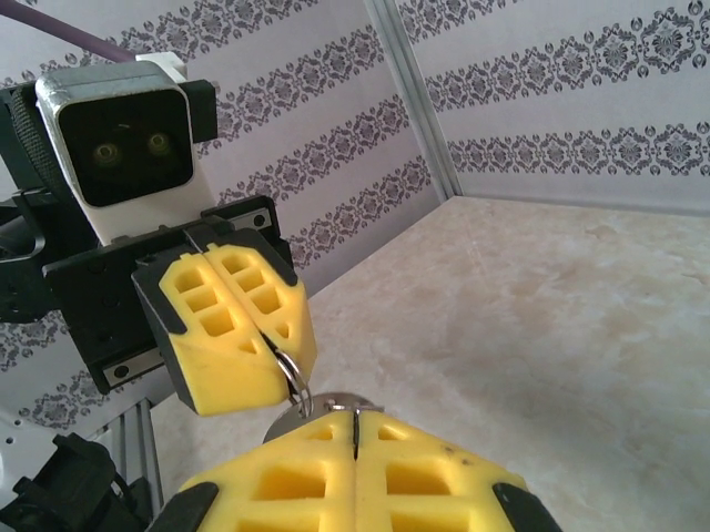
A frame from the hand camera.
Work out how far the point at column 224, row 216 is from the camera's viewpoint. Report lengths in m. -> 0.206 m
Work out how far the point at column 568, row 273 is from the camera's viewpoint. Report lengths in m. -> 0.553 m
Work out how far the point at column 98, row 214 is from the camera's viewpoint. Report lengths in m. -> 0.165 m
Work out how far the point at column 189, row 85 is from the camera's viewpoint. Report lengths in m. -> 0.163 m
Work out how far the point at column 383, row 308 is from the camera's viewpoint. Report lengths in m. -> 0.672 m
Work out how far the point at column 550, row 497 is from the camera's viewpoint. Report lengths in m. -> 0.335 m
